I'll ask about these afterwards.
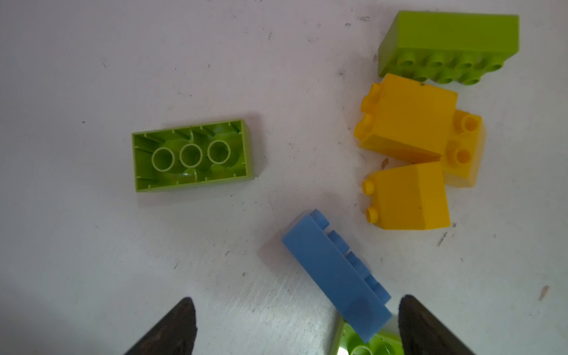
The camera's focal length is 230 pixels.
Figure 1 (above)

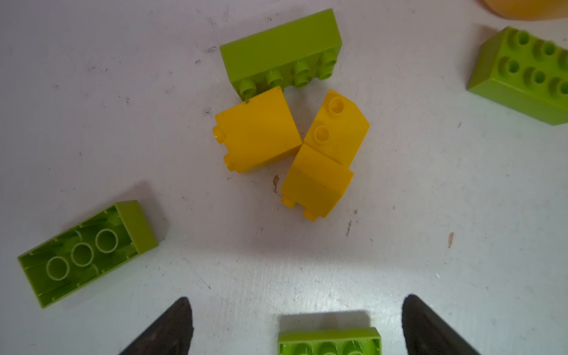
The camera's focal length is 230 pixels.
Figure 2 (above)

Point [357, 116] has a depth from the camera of 13.1 cm.
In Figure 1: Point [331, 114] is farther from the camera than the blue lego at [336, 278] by 3.5 cm.
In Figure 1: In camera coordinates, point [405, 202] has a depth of 12.2 cm.
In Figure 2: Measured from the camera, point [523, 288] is 14.7 cm away.
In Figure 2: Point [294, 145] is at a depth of 12.4 cm.
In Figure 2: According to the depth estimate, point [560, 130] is 14.8 cm from the camera.
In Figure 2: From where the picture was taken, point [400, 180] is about 15.2 cm away.
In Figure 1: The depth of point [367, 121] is 12.4 cm.
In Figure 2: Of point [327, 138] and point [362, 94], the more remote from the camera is point [362, 94].
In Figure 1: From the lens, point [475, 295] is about 13.8 cm away.
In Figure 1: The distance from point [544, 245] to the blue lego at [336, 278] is 13.9 cm.
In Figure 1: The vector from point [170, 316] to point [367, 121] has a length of 12.0 cm.
